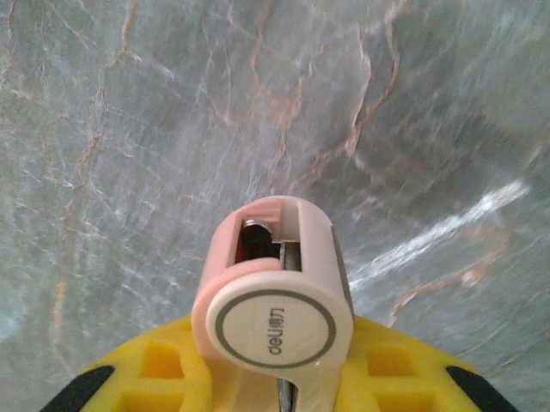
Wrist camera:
Of the small pink-and-white stapler at 273,292 and the spot at 402,286, the one nearer the lens is the small pink-and-white stapler at 273,292.
distance from the spot at 79,91 to the small pink-and-white stapler at 273,292 is roughly 14.2 cm
The spot at 302,343 lies at roughly 6.5 cm from the camera.
The distance from the camera to the spot at 79,91 is 15.0 cm.
Along the camera's viewing axis, the spot at 112,36 is 13.4 cm out.
